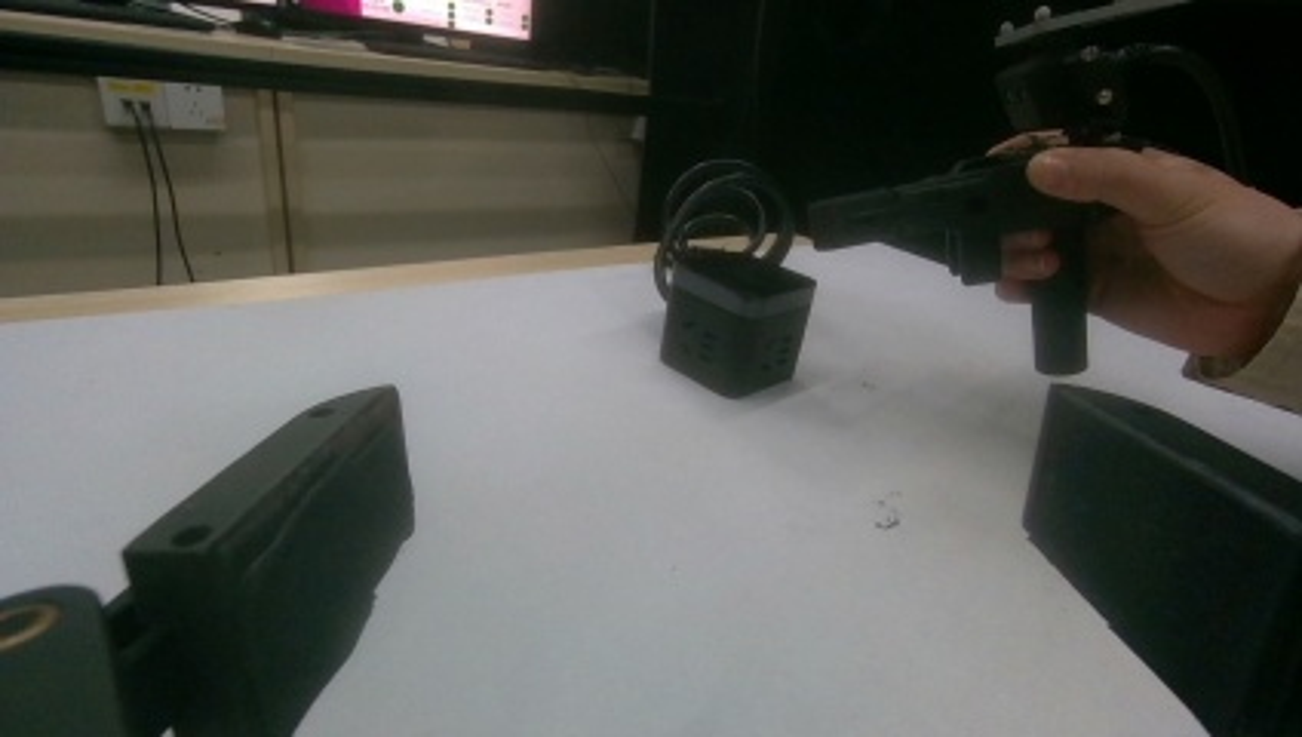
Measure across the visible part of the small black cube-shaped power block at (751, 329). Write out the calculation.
Physical size ≈ 7.4 cm
Edge pixels: (667, 308), (801, 342)
Apparent size = √((801 - 667)² + (342 - 308)²) = 138 px
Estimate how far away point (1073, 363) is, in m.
0.33
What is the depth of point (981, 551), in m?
0.26
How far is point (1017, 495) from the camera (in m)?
0.30
